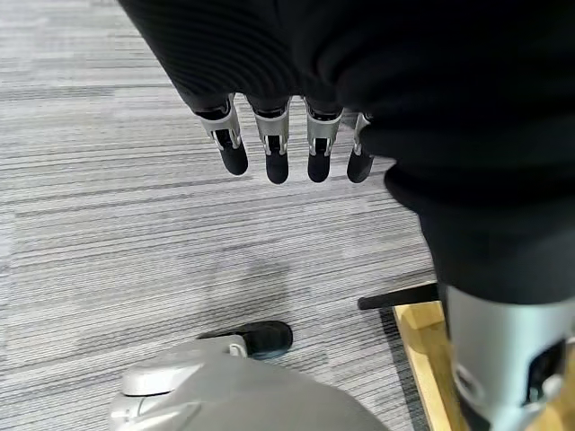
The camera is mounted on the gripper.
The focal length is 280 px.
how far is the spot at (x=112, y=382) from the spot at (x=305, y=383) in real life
approximately 473 mm

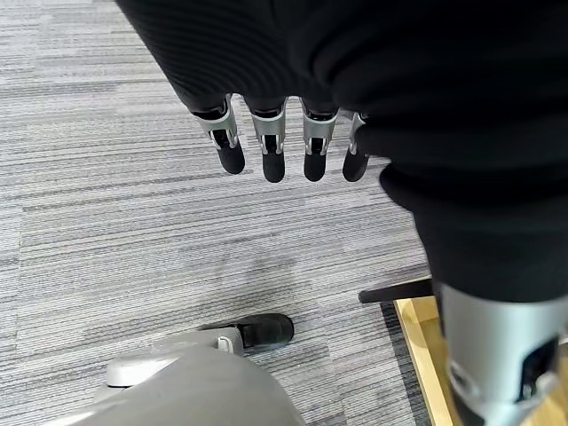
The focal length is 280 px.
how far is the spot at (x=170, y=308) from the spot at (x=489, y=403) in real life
approximately 523 mm

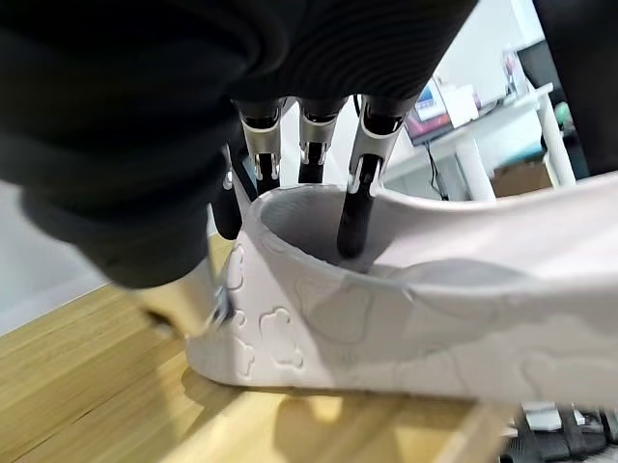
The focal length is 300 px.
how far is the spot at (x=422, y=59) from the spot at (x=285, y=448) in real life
approximately 114 mm

